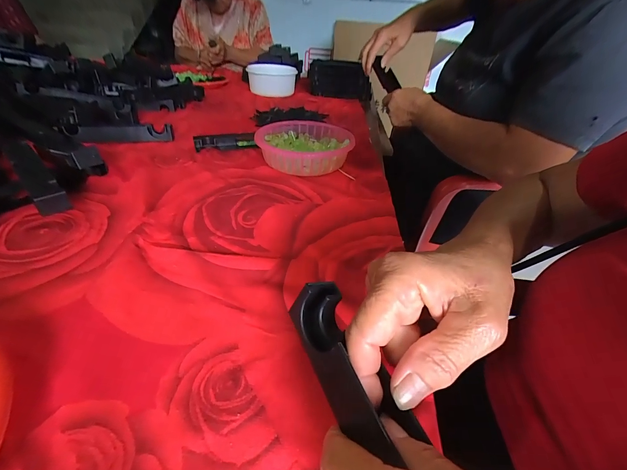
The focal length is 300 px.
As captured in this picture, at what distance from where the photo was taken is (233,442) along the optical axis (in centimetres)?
18.6

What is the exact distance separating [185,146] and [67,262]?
32.0cm

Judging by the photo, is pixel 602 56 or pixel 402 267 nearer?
pixel 402 267

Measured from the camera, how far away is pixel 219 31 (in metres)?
1.17

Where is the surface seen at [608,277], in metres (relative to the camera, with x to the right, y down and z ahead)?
(0.161, 0.023, 0.162)

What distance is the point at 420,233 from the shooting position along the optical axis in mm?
614

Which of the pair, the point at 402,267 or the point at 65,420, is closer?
the point at 402,267

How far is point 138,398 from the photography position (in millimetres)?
203

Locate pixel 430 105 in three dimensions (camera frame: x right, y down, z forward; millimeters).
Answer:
(228, -253, 582)

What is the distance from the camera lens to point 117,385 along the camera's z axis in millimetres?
208

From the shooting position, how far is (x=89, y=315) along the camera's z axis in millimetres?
245

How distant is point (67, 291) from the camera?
10.64 inches

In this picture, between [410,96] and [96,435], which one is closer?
[96,435]

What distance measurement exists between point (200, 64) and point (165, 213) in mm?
1086

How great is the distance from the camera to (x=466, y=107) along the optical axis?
0.54 meters

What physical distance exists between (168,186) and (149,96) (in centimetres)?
43.6

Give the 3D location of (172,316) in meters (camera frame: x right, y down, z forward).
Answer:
(-0.123, 0.071, 0.260)

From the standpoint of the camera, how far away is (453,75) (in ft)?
1.94

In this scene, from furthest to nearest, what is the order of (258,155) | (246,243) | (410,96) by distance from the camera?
1. (410,96)
2. (258,155)
3. (246,243)

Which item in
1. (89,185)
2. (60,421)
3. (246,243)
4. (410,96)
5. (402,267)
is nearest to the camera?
(402,267)

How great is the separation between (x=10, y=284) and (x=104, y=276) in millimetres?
85

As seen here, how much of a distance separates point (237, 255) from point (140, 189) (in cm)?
19.7

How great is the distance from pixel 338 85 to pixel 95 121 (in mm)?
723
